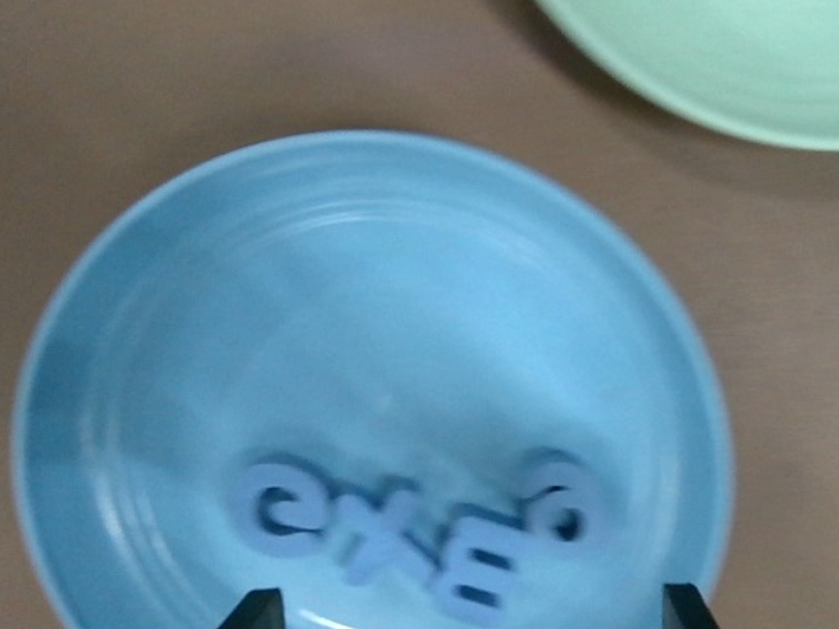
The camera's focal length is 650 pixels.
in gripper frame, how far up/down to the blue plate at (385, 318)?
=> up 6.7 centimetres
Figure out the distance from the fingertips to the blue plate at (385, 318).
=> 8.8 centimetres
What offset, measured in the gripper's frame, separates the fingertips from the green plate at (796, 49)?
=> right 9.2 centimetres, up 14.6 centimetres and forward 4.0 centimetres
